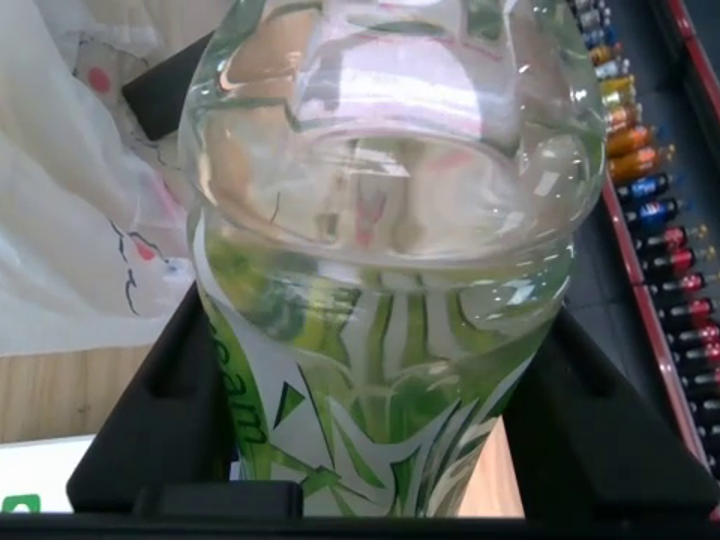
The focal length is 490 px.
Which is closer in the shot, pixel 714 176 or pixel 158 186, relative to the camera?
pixel 158 186

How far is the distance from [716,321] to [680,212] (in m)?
0.367

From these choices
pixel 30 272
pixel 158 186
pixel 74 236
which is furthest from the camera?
pixel 158 186

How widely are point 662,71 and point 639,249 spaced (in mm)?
608

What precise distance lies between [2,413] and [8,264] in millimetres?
77

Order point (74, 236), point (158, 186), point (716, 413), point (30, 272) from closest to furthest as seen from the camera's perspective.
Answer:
point (30, 272) < point (74, 236) < point (158, 186) < point (716, 413)

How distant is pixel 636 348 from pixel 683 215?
1.527ft

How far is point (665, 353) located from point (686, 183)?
568mm

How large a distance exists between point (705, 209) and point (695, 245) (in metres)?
0.124

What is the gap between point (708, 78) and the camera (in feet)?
5.405

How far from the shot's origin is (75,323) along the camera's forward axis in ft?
0.490

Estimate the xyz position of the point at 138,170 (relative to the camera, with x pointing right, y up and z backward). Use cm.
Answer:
(-11.3, 5.1, -24.3)

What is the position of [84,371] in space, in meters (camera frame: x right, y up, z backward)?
(-0.121, -0.045, -0.208)

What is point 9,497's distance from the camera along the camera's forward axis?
149 mm

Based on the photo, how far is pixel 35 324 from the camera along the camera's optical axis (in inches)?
5.39

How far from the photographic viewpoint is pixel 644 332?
1696mm

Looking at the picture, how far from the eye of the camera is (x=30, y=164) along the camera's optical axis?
0.571 feet

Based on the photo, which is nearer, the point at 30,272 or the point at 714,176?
the point at 30,272

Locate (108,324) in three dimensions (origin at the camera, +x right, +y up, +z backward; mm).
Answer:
(-85, -19, -161)

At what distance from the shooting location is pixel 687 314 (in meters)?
1.611

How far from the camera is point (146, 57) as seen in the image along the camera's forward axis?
0.289m

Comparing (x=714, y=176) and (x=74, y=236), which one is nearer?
(x=74, y=236)

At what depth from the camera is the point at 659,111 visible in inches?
68.20
